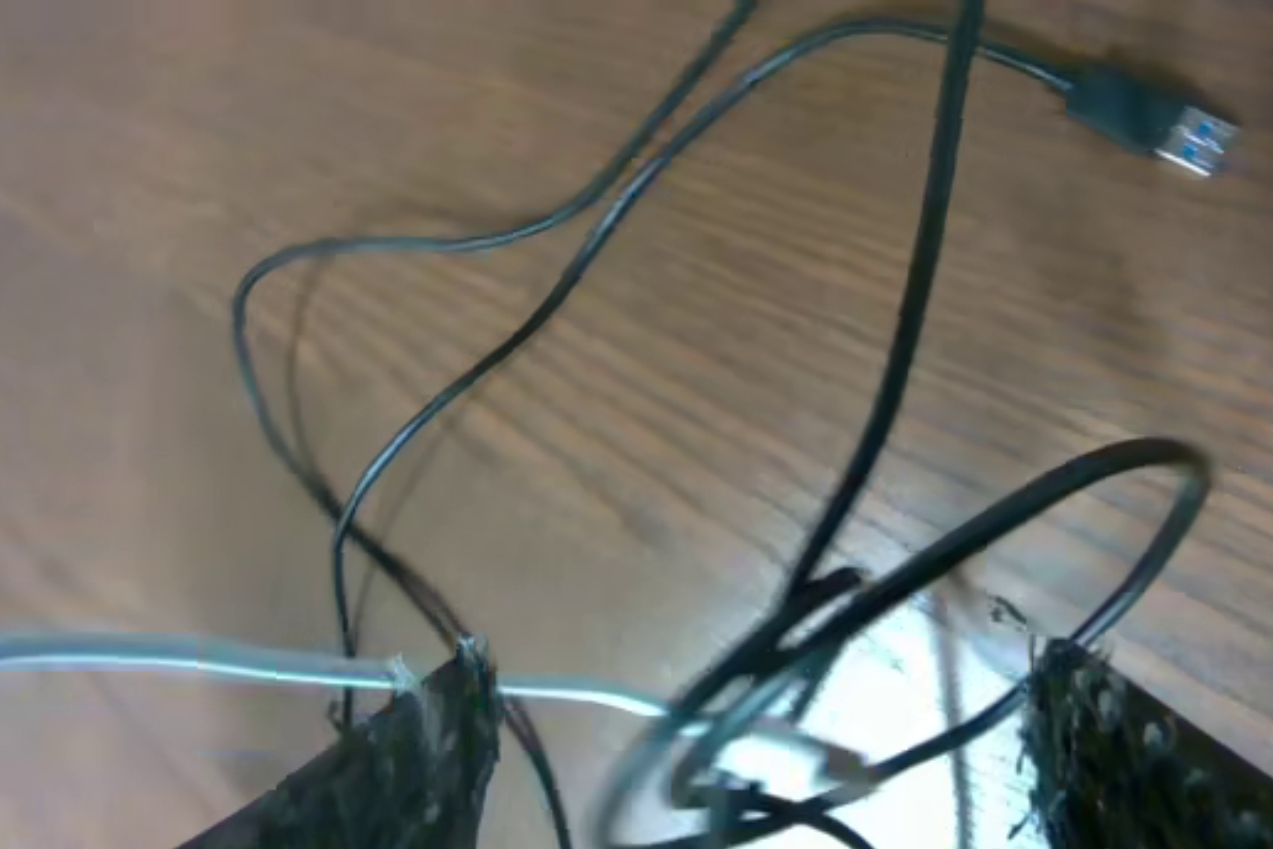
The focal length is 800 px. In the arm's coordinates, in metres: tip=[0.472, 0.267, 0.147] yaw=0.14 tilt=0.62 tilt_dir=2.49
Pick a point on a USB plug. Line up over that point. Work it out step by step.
USB plug: at (1136, 112)
Where the gripper would land: (981, 560)
Gap right in the image ≈ 0.040 m
Gap up in the image ≈ 0.120 m
Image right, in the arm's axes = (cos(yaw), sin(yaw)) = (cos(0.14), sin(0.14)) = (0.990, 0.140)
Image up, in the arm's axes = (-sin(yaw), cos(yaw)) = (-0.140, 0.990)
Move = gap right * image right + gap up * image up = 0.040 * (0.990, 0.140) + 0.120 * (-0.140, 0.990) = (0.023, 0.124) m
Target = tip + move = (0.472, 0.267) + (0.023, 0.124) = (0.495, 0.391) m
Distance to move = sqrt(0.023^2 + 0.124^2) = 0.126 m
Lined up before moving (within 0.02 m)? 0.126 >= 0.02, so no
